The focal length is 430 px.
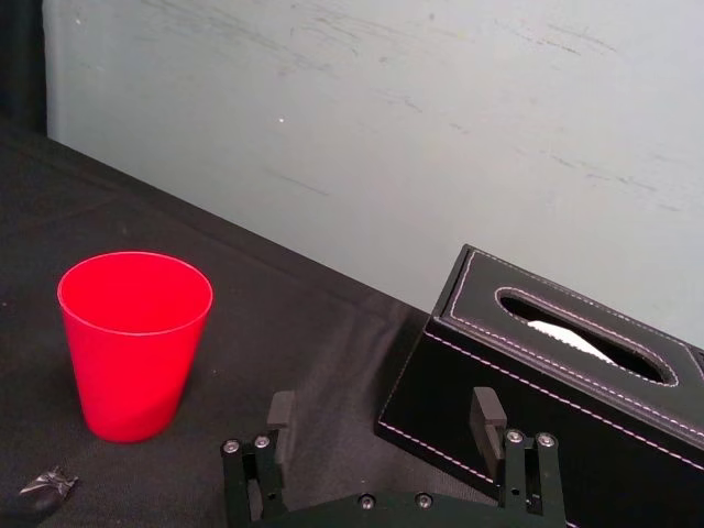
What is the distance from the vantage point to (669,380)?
256mm

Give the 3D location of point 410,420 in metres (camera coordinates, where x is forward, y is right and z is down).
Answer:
(0.258, 0.033, 0.090)

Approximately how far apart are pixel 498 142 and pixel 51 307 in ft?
1.821

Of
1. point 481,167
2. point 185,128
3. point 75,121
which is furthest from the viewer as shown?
point 75,121

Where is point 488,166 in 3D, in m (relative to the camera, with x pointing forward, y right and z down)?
(0.623, 0.191, -0.150)

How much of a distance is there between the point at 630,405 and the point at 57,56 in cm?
98.7

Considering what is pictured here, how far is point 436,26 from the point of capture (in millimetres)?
576

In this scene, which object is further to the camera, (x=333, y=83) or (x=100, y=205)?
(x=333, y=83)

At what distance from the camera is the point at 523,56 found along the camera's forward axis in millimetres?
558

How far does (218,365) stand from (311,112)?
498mm

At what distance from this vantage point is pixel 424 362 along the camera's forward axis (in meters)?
0.238

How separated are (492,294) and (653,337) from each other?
0.127 meters

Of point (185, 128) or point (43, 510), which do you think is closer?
point (43, 510)

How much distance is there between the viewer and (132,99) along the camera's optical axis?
0.762 metres

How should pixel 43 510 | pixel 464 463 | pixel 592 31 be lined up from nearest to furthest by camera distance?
pixel 43 510, pixel 464 463, pixel 592 31

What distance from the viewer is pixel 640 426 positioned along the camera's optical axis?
212mm

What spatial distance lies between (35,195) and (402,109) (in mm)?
462

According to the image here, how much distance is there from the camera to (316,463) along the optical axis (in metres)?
0.243

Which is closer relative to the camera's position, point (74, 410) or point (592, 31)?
point (74, 410)

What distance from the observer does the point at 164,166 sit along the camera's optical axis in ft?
2.613

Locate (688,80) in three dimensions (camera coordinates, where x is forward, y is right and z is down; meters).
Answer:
(0.517, 0.399, -0.229)

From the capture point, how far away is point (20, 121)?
0.768 m

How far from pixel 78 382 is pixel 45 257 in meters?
0.163
